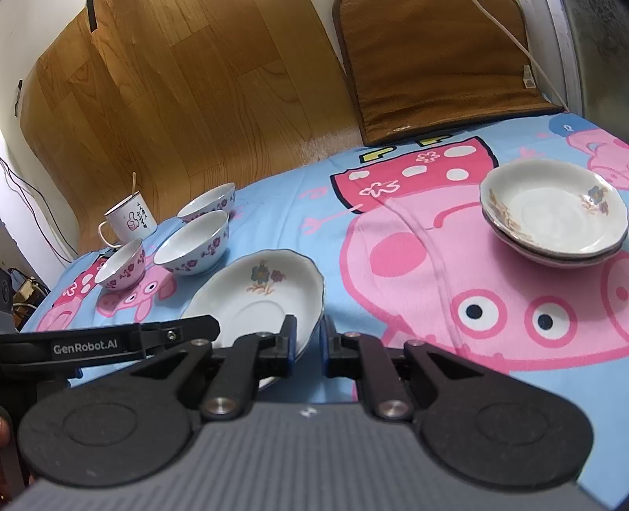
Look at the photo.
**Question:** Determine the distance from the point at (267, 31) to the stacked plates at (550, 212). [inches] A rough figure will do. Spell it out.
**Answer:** Nineteen inches.

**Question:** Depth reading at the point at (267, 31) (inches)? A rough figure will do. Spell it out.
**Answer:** Sixteen inches.

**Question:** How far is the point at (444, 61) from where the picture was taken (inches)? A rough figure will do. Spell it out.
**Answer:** Fifteen inches.

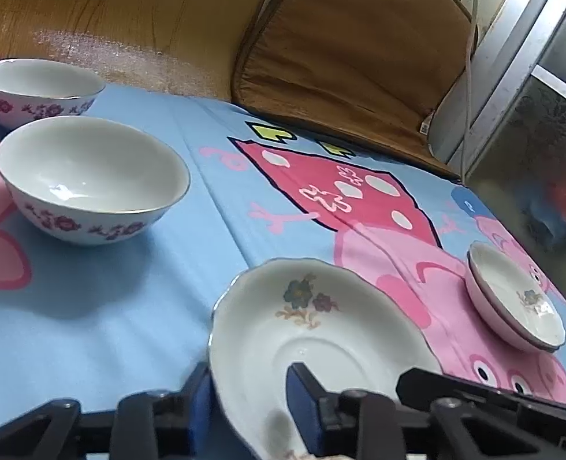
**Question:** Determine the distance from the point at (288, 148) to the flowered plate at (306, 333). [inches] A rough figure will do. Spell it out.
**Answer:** Ten inches.

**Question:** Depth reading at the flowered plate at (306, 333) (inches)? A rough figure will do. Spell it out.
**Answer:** Seven inches.

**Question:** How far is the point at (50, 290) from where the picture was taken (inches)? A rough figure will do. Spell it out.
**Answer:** Six inches.

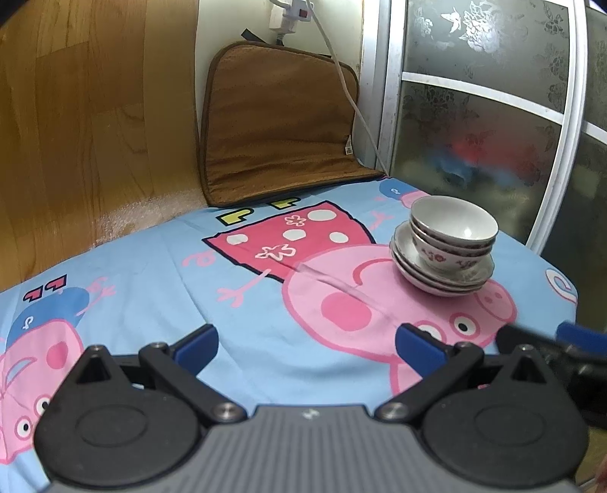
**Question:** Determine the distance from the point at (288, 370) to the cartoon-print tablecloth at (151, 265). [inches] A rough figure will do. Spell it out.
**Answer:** Eight inches.

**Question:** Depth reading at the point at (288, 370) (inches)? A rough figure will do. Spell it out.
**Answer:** Eight inches.

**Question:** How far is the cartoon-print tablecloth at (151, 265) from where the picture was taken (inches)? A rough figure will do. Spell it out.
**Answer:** Twelve inches.

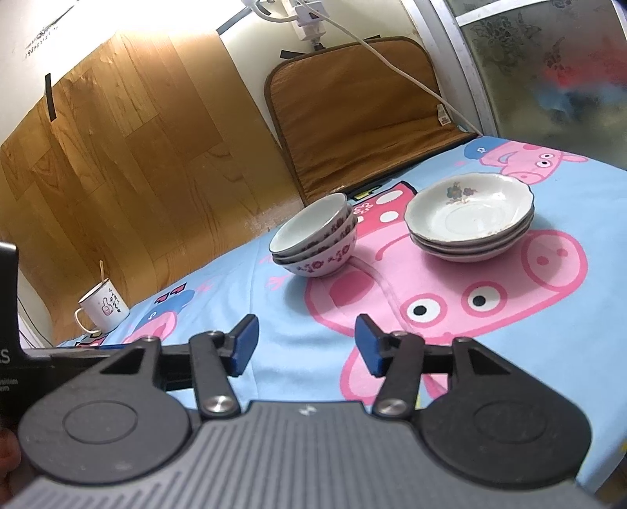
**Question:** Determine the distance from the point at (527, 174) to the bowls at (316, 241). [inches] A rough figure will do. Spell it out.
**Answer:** Eleven inches.

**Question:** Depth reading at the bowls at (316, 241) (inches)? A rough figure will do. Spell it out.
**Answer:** Ten inches.

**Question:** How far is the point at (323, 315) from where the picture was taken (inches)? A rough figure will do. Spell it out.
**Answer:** Ten inches.

